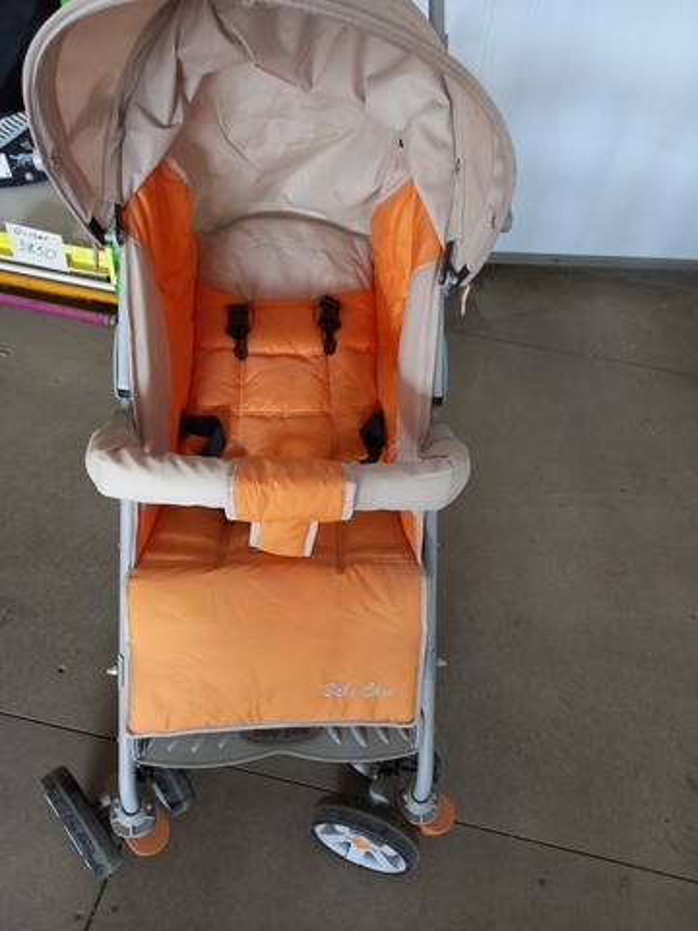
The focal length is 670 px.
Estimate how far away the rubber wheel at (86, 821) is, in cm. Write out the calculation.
Edge pixels: (52, 770), (113, 872)
Real size ≈ 17.4 cm
Apparent size = √((113 − 52)² + (872 − 770)²) = 119 px
Distance = focal length × real size / apparent size = 670 × 17.4 / 119 = 98.0 cm
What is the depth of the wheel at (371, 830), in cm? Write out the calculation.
Edge pixels: (313, 812), (418, 855)
Real size ≈ 16.9 cm
Apparent size = √((418 − 313)² + (855 − 812)²) = 113 px
Distance = focal length × real size / apparent size = 670 × 16.9 / 113 = 100.2 cm
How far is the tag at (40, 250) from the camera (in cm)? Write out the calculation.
Edge pixels: (6, 224), (67, 270)
Real size ≈ 22.6 cm
Apparent size = √((67 − 6)² + (270 − 224)²) = 76 px
Distance = focal length × real size / apparent size = 670 × 22.6 / 76 = 199.2 cm
